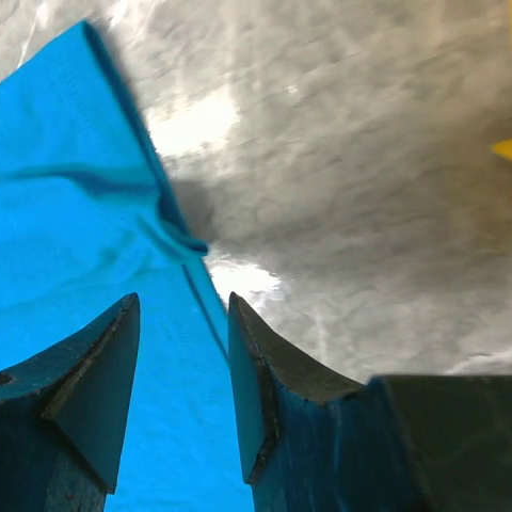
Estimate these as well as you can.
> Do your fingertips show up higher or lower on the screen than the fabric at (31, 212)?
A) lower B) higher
A
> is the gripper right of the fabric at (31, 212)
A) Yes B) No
A
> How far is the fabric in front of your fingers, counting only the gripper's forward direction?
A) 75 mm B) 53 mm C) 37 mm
B
